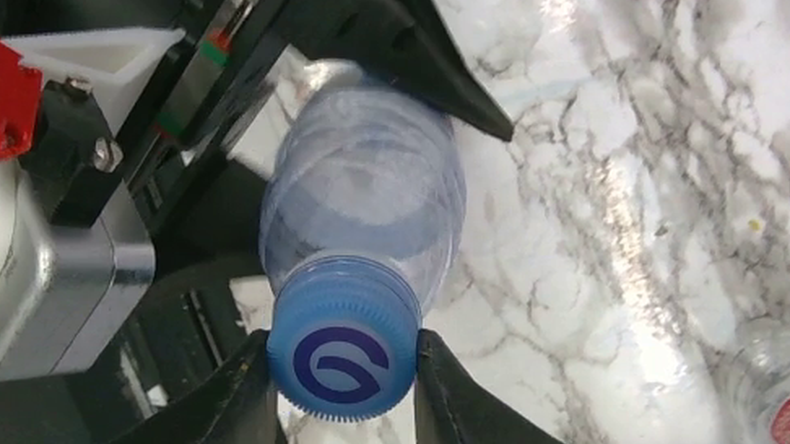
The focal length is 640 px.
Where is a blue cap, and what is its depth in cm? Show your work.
Pixel: (345, 327)
Endpoints: (334, 419), (352, 257)
Apparent span = √((352 - 334)² + (419 - 257)²) = 163 px
Real span ≈ 3.5 cm
Distance = focal length · real span / apparent span = 640 · 3.5 / 163 = 13.7 cm
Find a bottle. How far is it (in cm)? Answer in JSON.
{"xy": [363, 210], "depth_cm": 16.6}
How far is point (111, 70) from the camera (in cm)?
15.1
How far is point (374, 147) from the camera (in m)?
0.176
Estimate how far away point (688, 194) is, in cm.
36.2
